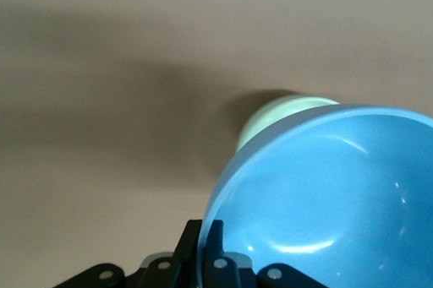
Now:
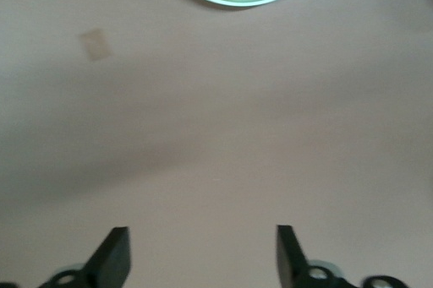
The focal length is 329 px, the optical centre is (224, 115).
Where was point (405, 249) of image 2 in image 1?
[153, 204]
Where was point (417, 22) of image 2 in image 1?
out of view
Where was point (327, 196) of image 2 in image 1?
[51, 98]
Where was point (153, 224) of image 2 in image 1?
out of view
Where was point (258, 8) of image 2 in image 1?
out of view
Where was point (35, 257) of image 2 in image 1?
out of view
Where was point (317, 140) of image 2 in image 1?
[43, 11]
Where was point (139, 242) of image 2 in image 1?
out of view
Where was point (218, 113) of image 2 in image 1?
out of view
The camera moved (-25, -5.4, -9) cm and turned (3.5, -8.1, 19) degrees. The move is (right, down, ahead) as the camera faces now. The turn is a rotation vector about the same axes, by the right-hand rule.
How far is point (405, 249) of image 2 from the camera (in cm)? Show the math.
Same point in image 1: (153, 204)
Lens distortion: small
Without the rotation = (153, 204) rotated by (-3.5, 8.1, -19) degrees = (235, 235)
Parallax in x = 235 - 405 = -170 px
Pixels from centre = 235 - 224 = 11 px
Depth = (focal length * move right - pixels from centre * move ahead) / parallax = (329 * (-25) - 11 * (-9)) / (-170) = (-8225 - (-99)) / (-170) = -8126 / (-170) = 47.8 cm
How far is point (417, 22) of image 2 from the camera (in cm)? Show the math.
Same point in image 1: out of view, so can't triangulate
Depth by eye: about 37.8 cm
